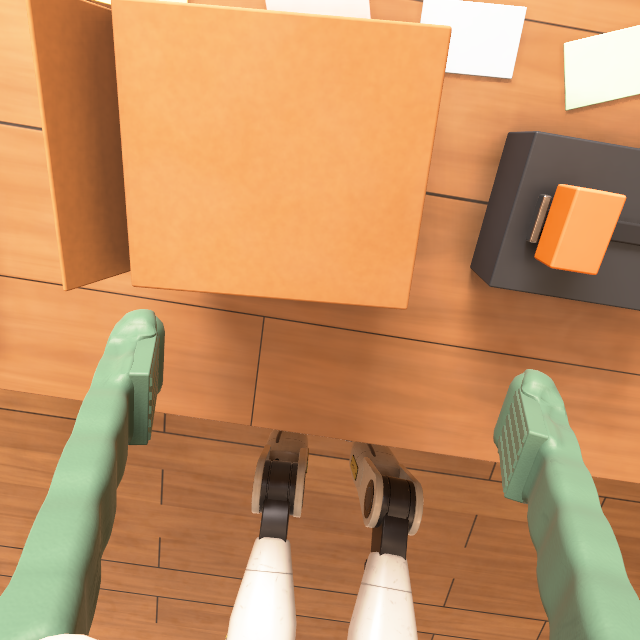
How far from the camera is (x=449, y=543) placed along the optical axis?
5.033 feet

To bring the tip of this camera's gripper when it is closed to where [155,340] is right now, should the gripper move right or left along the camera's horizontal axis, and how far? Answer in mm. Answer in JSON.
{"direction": "left", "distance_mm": 59}

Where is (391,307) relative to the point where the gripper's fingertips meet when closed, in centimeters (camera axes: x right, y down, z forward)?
(4.1, -3.0, 12.8)

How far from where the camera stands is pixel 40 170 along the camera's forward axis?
416 mm

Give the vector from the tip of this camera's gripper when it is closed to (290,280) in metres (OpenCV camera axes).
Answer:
(-0.024, -0.047, 0.123)

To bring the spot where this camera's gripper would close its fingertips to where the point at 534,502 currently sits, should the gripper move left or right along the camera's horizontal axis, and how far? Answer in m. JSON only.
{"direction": "right", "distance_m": 0.054}

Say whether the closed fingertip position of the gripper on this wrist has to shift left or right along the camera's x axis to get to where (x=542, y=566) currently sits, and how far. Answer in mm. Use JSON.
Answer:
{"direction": "right", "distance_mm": 48}

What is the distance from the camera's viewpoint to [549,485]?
0.399 ft

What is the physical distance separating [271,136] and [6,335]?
0.378 metres

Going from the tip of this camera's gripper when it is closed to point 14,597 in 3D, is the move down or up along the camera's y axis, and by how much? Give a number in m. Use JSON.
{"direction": "down", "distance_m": 0.020}

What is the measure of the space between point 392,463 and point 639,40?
2.597 feet

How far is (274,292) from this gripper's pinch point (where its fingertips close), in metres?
0.136

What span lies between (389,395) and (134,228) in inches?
12.04

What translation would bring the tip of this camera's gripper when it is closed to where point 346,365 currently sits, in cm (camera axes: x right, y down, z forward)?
(2.2, 2.5, 30.2)

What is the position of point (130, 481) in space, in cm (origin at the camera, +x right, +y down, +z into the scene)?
(-59.8, 51.0, 147.7)

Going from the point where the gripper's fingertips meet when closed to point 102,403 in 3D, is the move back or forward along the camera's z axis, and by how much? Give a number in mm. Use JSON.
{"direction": "back", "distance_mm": 57}

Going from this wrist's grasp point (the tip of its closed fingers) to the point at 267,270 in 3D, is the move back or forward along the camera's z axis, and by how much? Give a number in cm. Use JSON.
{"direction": "forward", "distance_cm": 12.1}

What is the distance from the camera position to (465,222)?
1.386 feet

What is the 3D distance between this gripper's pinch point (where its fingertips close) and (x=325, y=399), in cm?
32.4

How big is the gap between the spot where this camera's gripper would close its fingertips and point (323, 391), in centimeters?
31.9
